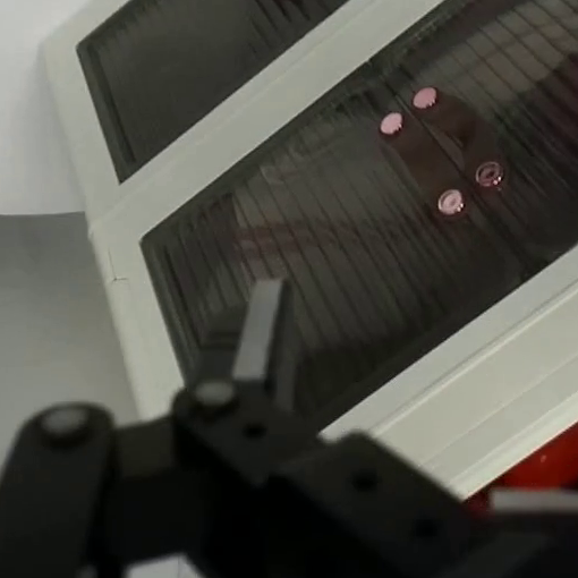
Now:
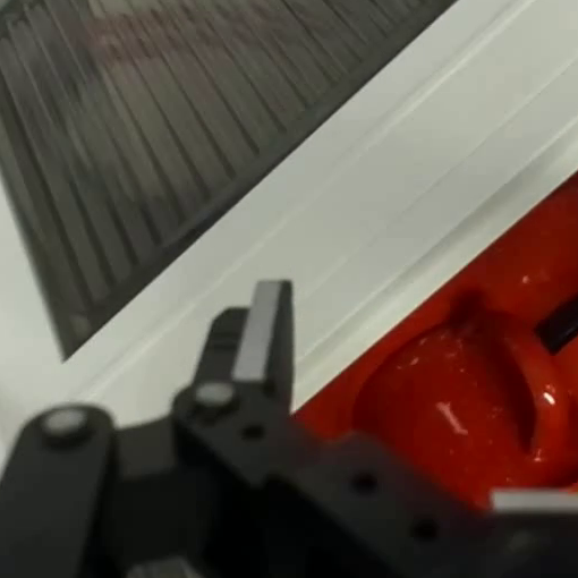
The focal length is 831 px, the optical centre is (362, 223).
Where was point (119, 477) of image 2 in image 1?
on the gripper
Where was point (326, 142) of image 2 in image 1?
[411, 379]
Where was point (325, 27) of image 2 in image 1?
[414, 293]
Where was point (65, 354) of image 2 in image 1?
hidden
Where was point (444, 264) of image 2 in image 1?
[482, 475]
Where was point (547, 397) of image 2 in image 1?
hidden
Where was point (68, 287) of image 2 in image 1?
hidden
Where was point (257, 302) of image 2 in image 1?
on the gripper
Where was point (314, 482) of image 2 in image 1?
on the gripper
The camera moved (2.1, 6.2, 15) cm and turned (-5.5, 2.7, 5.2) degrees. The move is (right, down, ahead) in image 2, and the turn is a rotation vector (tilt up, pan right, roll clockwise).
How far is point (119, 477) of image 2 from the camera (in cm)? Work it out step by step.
Same point in image 1: it moves with the camera, so can't triangulate
Depth ~ 10.6 cm
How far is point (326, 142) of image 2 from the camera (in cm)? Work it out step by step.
Same point in image 1: (411, 379)
Lens distortion: small
Without the rotation = (411, 379) rotated by (5.5, -2.7, -5.2) degrees = (382, 294)
Disparity in y = 294 - 142 = 152 px
Pixels from centre = 294 - 223 = 71 px
Depth = (focal length * move down - pixels from centre * move ahead) / disparity = (831 * 6.2 - 71 * 15) / 152 = (5152.2 - 1065) / 152 = 4087.2 / 152 = 26.9 cm
